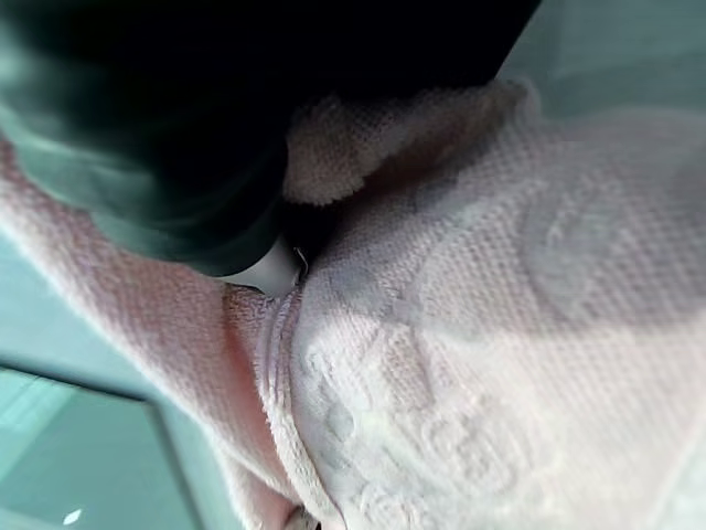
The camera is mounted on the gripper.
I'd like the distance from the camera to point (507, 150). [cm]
Around 9.2 cm.

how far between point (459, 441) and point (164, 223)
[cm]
Around 10.2 cm.

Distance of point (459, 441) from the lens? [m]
Around 0.106 m.

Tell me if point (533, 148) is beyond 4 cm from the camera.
Yes.

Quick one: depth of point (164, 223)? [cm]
Around 8.2 cm.

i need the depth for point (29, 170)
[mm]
Around 76 mm.

